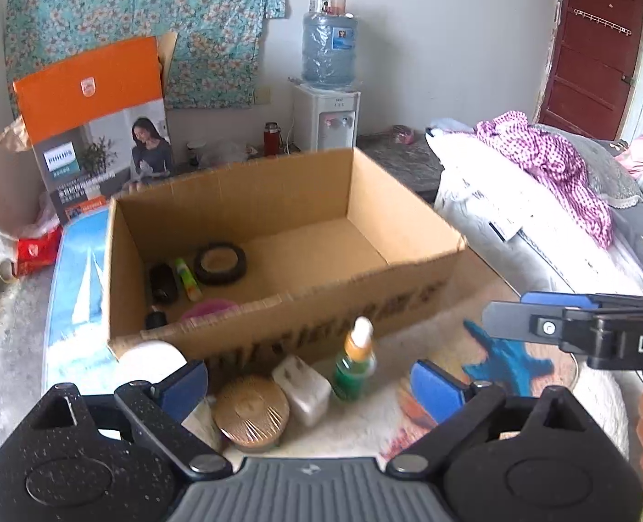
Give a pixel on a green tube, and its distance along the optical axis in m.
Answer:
[187,279], 0.375 m

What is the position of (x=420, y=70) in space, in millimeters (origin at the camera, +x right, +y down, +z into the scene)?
(618, -1187, 1822)

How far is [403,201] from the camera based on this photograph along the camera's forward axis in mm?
369

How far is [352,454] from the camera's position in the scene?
253 millimetres

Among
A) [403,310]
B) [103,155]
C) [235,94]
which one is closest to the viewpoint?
[403,310]

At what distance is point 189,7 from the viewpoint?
1158 millimetres

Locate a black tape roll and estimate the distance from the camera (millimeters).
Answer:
(220, 263), 406 millimeters

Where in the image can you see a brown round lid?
(252,413)

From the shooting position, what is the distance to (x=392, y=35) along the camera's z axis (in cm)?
161.9

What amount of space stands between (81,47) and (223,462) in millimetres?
1755

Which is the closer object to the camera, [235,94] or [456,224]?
[456,224]

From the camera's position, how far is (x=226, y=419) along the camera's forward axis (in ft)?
0.758

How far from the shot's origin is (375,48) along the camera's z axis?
164.5 centimetres

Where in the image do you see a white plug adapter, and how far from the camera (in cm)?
(302, 389), 25.0 cm

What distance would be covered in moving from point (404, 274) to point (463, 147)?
47.3 cm

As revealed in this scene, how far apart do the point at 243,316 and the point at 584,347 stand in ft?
0.665

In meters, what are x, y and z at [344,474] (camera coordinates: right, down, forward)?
(0.005, 0.040, 0.055)

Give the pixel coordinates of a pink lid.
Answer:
(210,309)

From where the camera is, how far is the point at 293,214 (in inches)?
18.29

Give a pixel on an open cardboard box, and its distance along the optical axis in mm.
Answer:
[353, 292], 262 mm

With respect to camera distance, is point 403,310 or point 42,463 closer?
point 42,463

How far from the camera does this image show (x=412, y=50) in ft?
5.633

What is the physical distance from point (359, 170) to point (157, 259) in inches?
11.31
